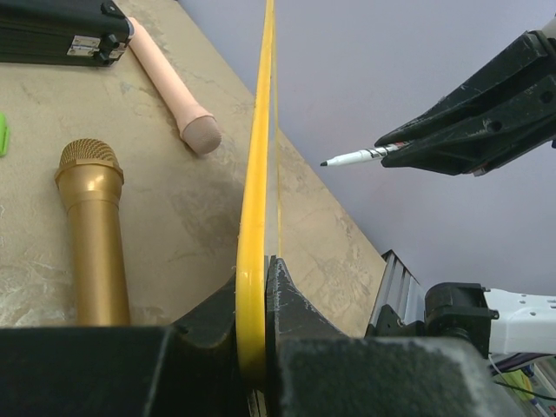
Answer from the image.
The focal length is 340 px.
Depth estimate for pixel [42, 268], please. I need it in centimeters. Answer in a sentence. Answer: In camera coordinates, pixel [42, 268] has a depth of 23.4 centimeters.
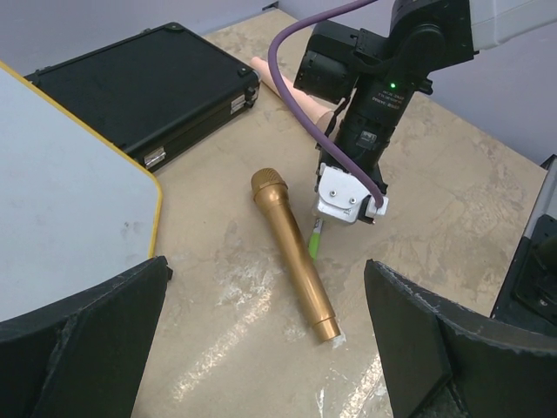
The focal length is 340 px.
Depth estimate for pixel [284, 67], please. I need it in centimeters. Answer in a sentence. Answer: In camera coordinates, pixel [284, 67] has a depth of 69.0 centimeters.
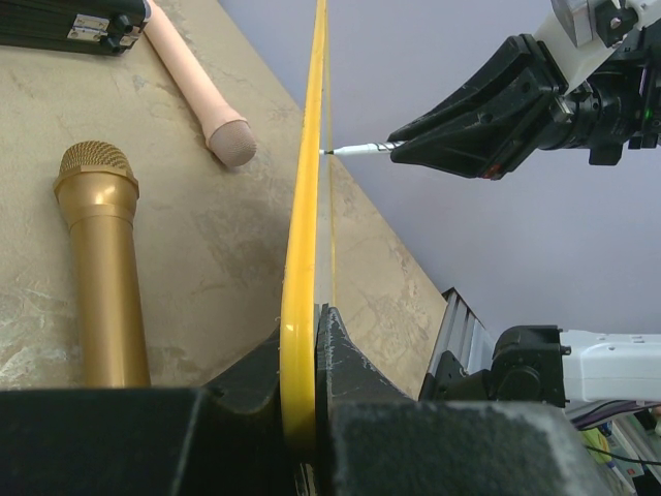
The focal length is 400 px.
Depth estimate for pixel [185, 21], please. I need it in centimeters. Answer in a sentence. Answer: In camera coordinates, pixel [185, 21] has a depth of 56.0 centimeters.
